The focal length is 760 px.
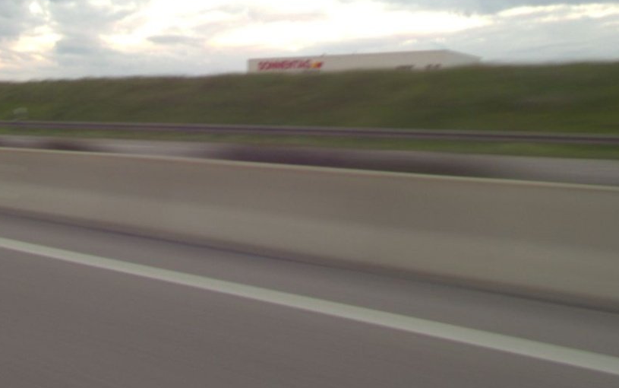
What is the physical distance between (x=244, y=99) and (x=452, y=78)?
1015 centimetres

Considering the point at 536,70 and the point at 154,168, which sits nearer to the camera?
the point at 154,168

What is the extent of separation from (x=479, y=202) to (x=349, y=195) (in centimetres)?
114

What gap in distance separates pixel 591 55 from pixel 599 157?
9.64 meters

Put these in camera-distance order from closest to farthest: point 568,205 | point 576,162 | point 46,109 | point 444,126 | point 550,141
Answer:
point 568,205, point 576,162, point 550,141, point 444,126, point 46,109

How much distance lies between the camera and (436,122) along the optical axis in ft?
104

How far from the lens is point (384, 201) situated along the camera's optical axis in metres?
6.80

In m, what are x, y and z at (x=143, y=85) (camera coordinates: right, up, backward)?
(-9.82, 6.16, -43.63)

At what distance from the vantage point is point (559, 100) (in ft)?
99.2

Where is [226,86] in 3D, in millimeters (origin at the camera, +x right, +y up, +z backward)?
(-4401, 5498, -39727)

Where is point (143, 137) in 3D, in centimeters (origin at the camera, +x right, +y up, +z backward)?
(-779, 252, -3475)

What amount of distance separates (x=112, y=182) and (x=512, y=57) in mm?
27946

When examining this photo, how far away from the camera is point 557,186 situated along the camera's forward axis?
610 centimetres

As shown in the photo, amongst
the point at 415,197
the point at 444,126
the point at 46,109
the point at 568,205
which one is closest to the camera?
the point at 568,205

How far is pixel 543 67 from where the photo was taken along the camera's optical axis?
32611 millimetres

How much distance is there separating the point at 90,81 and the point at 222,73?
1072cm

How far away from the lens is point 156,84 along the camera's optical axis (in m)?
43.3

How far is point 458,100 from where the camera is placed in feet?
105

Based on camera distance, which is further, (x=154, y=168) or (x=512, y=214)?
(x=154, y=168)

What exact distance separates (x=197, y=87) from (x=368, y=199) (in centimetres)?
3517

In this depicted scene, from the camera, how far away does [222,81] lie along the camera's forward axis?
40.5 m

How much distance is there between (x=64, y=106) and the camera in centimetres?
4460

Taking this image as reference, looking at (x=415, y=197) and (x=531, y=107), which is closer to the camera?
(x=415, y=197)
